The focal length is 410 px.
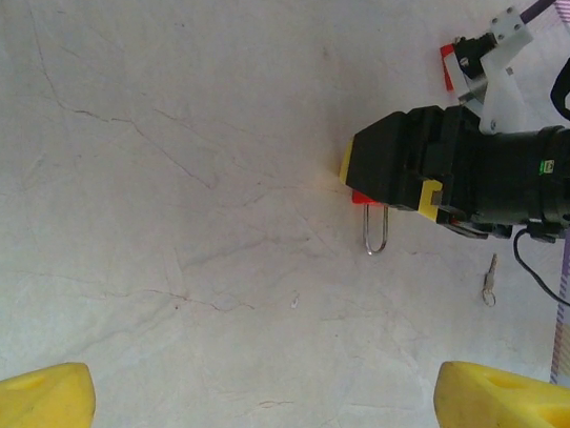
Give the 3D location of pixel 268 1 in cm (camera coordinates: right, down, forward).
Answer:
(-1.1, -14.3, 28.1)

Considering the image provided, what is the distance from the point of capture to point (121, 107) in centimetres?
21.3

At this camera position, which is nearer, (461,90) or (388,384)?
(461,90)

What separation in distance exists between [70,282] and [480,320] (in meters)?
0.46

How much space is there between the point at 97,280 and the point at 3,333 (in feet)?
0.15

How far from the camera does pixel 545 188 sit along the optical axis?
22.8 cm

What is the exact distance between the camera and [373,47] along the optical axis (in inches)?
14.16

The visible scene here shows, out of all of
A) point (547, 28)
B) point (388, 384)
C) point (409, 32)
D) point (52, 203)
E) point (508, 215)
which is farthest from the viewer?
point (547, 28)

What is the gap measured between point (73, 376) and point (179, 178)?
0.16m

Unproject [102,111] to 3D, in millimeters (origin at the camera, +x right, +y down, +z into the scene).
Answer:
(-93, -52, 206)

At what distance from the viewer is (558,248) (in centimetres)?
69.3

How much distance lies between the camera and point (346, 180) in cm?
29.3

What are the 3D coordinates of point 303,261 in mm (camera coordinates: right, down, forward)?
(13, 34, 300)

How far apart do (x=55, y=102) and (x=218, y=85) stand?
0.10 m

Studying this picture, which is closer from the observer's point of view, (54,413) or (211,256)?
(54,413)

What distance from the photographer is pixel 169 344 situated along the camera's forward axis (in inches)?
9.00

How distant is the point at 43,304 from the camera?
186mm

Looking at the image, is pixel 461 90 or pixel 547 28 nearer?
pixel 461 90

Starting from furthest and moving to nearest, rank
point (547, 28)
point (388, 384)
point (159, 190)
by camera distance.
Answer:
point (547, 28) > point (388, 384) > point (159, 190)

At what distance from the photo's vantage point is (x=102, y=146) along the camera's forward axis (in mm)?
206

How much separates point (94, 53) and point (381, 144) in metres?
0.18

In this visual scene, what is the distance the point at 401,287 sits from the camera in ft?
1.26

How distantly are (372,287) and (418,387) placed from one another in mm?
129
